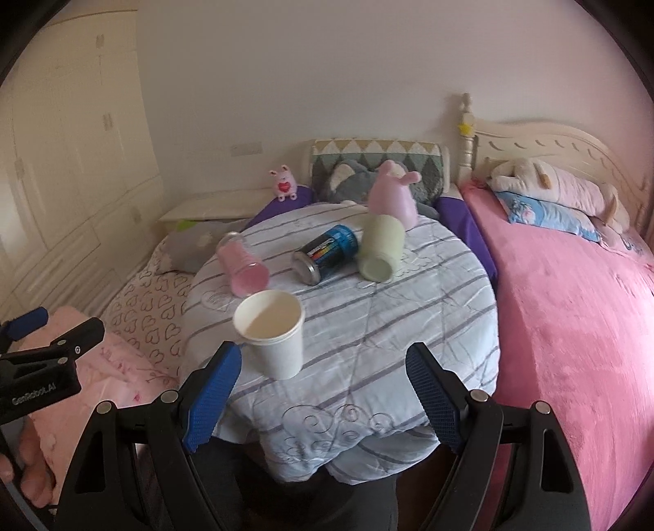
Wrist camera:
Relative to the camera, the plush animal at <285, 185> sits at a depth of 1.07 m.
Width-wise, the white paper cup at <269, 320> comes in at 0.06 m.
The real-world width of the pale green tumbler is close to 0.07 m.
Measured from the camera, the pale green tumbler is 0.38 m away.
